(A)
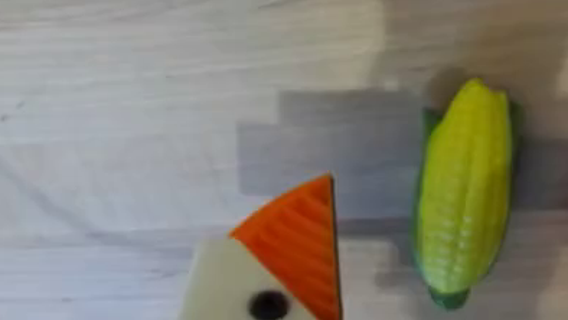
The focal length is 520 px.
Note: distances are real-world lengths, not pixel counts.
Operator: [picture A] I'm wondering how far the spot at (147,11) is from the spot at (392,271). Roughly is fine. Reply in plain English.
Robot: Around 0.15 metres.
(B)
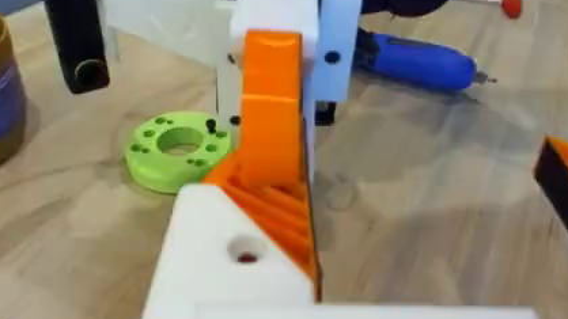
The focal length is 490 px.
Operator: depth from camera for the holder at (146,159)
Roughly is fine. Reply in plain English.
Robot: 0.40 metres.
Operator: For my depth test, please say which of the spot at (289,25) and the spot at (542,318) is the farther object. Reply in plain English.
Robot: The spot at (542,318) is deeper.
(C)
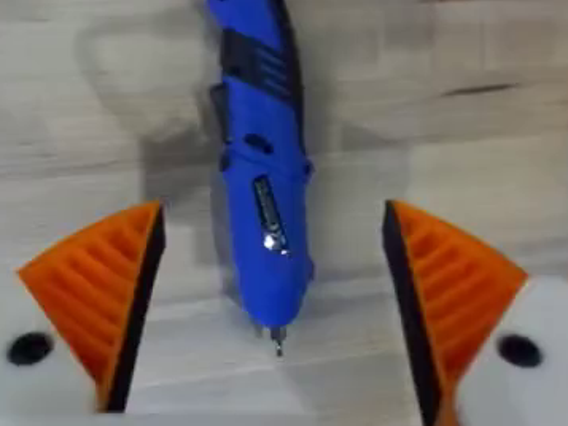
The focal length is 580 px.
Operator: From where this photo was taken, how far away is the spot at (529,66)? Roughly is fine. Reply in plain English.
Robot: Depth: 0.39 metres.
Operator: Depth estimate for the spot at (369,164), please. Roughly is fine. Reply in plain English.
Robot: 0.38 metres from the camera.
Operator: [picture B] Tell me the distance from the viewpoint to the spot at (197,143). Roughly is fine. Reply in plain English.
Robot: Somewhere near 0.43 metres.
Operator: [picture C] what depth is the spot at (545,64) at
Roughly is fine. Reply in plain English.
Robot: About 0.39 metres.
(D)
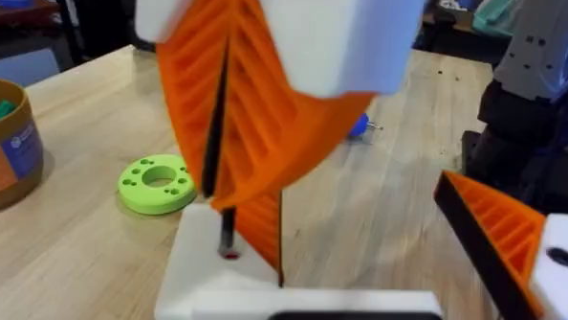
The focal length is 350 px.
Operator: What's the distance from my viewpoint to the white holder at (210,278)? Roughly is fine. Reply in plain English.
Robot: Roughly 0.12 metres from the viewpoint.
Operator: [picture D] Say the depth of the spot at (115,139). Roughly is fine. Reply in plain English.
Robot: 0.48 metres or so.
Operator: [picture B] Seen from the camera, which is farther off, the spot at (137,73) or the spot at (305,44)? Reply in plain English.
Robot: I think the spot at (137,73).
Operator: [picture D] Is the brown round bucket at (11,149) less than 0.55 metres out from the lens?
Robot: Yep
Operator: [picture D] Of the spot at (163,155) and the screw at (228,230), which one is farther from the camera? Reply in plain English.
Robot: The more distant is the spot at (163,155).
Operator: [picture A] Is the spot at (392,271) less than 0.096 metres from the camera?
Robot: Nope
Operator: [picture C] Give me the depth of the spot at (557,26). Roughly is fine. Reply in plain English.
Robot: The spot at (557,26) sits about 0.39 metres away.
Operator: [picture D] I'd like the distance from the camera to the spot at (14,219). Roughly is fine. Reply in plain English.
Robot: Depth: 0.35 metres.
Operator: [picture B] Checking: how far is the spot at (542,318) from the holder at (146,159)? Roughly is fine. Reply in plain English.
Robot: That's roughly 0.31 metres.
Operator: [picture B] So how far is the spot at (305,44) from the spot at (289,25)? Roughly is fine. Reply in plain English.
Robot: Looks like 0.01 metres.
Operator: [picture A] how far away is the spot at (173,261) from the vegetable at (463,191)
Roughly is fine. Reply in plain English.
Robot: 0.14 metres or so.
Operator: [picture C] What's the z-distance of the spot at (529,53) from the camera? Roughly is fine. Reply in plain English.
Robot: 0.39 metres, roughly.
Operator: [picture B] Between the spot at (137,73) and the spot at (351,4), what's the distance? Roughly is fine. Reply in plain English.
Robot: Approximately 0.36 metres.
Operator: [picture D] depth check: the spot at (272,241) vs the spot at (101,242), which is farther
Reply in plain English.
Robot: I'd go with the spot at (101,242).
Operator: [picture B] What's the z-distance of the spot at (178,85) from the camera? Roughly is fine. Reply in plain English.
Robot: Its depth is about 0.52 metres.
